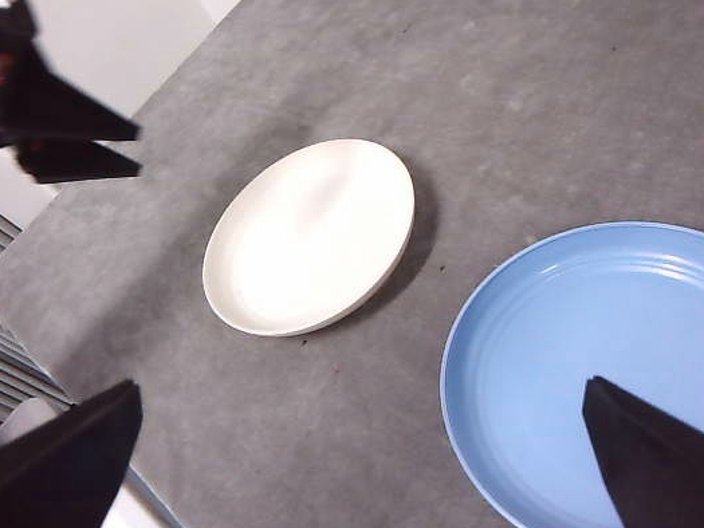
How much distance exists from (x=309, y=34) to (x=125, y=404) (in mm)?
674

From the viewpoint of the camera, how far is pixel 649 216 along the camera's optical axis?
1.308 feet

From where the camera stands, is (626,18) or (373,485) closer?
(373,485)

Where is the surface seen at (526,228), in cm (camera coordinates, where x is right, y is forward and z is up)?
(12.6, 43.5, 2.6)

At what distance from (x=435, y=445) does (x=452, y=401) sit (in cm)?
3.3

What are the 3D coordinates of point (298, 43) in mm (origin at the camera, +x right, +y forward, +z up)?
(-64, 719, 264)

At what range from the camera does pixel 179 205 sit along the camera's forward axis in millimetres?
645

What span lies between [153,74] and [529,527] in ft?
4.562

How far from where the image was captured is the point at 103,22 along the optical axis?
1.318 m

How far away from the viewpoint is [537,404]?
0.358 meters

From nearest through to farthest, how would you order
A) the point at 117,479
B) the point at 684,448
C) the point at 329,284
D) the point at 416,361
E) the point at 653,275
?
the point at 684,448 < the point at 117,479 < the point at 653,275 < the point at 416,361 < the point at 329,284

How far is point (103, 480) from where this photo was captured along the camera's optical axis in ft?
0.359

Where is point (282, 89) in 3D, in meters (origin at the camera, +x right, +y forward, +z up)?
(-0.079, 0.680, 0.198)

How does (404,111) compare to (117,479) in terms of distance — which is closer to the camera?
(117,479)

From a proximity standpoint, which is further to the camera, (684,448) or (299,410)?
(299,410)

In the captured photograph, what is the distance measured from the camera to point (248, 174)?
622 mm

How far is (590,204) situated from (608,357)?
0.118 meters

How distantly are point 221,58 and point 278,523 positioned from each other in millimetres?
595

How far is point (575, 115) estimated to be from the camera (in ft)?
1.547

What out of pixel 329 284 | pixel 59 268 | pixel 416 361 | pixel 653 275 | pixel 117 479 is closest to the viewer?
pixel 117 479

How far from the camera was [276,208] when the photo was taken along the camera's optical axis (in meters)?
0.557

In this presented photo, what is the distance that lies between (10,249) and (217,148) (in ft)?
0.974

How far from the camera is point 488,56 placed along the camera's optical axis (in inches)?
21.89
